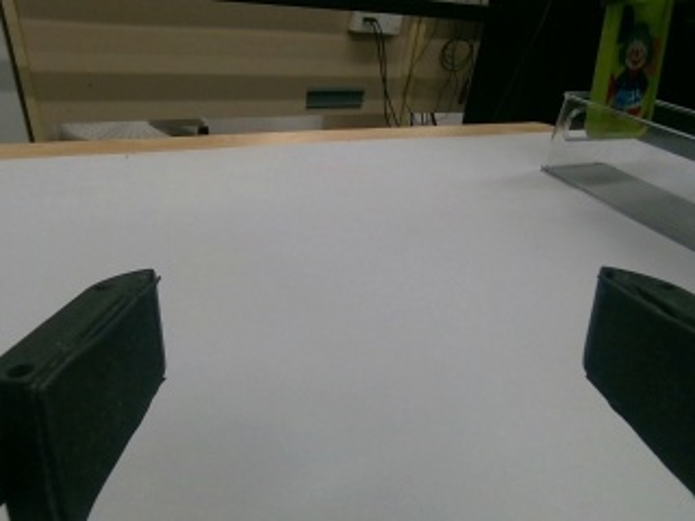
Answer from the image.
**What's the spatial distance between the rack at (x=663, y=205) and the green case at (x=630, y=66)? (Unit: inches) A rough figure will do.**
5 in.

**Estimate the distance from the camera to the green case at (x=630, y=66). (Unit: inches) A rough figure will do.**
16 in.

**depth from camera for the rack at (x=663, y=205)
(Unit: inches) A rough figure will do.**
15 in.

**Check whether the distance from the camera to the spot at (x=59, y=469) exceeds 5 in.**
No.

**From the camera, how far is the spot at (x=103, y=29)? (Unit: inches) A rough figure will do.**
47 in.

